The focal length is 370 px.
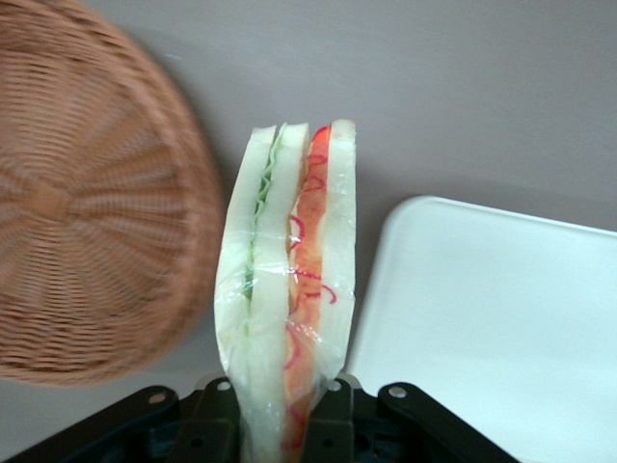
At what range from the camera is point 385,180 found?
0.299 meters

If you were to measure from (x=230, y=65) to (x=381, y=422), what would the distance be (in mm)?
260

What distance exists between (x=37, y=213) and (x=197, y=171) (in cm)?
16.3

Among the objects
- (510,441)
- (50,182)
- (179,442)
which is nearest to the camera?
(179,442)

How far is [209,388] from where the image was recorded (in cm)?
11.6

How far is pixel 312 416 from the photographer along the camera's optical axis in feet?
0.322

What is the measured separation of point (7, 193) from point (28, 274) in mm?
70

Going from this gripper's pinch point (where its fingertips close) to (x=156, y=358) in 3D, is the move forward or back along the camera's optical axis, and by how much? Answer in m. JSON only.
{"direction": "forward", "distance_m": 0.125}

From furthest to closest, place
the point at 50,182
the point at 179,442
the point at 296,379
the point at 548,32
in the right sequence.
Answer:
the point at 50,182 > the point at 548,32 > the point at 296,379 > the point at 179,442

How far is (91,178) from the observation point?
291mm

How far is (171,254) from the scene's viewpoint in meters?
0.308

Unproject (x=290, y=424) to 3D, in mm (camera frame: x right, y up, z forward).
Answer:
(-6, -55, 109)

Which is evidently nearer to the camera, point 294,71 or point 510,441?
point 294,71

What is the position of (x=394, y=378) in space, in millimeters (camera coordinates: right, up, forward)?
(79, -134, 352)

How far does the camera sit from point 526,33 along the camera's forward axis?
26.5 cm

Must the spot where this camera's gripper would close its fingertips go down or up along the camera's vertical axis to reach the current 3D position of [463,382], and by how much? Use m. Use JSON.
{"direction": "down", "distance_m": 0.085}

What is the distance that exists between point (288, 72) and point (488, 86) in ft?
0.488

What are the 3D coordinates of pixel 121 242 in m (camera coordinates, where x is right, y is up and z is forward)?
(-0.156, -0.005, 0.307)

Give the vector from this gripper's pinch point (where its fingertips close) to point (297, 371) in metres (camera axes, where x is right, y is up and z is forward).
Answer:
(0.008, 0.011, -0.049)

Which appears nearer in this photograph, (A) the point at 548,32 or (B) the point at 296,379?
(B) the point at 296,379

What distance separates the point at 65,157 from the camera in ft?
0.941

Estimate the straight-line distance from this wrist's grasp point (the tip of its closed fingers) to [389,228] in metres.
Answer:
0.173

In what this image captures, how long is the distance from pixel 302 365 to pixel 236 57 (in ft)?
0.788

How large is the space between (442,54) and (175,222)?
0.783 feet

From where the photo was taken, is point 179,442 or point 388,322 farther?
point 388,322

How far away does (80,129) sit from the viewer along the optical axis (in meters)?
0.280

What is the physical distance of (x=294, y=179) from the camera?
0.157m
